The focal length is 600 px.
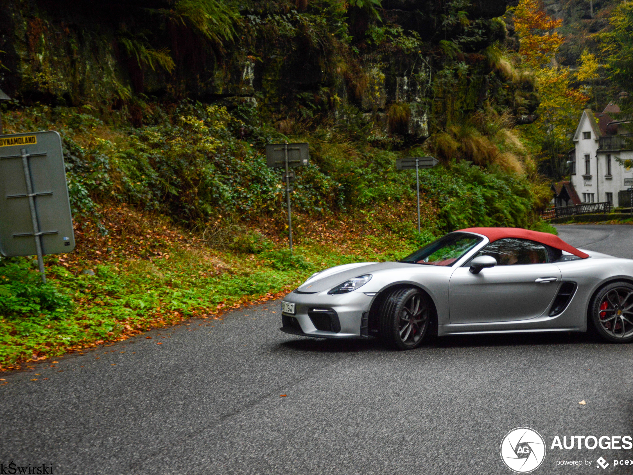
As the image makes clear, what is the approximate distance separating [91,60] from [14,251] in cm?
924

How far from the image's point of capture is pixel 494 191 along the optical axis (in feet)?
80.5

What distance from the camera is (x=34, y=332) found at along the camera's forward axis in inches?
296

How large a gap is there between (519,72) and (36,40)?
1074 inches

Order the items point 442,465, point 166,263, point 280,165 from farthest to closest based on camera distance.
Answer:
point 280,165 > point 166,263 > point 442,465

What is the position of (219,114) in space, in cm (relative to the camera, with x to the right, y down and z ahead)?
(-314, -399, 1932)

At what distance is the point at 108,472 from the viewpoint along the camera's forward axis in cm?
353

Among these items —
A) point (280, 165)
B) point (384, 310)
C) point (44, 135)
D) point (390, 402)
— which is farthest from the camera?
point (280, 165)

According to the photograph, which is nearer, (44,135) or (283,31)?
(44,135)

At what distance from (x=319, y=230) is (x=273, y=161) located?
4186mm

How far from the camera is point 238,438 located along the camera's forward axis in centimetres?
404

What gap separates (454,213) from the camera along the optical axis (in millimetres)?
22508

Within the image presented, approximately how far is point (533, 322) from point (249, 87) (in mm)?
16444

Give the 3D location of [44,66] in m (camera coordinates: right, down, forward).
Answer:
(-6.86, -4.30, 15.03)

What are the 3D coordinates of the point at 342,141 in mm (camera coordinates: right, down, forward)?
(1008, -3744, 23243)

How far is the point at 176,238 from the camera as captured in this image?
13749mm

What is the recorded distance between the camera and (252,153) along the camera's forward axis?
1874 centimetres

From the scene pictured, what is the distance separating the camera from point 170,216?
14.9m

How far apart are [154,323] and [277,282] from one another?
3.93 meters

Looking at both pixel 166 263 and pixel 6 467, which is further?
pixel 166 263

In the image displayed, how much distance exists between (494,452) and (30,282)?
7377mm

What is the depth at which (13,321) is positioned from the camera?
7.79m

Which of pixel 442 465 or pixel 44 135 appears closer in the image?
pixel 442 465
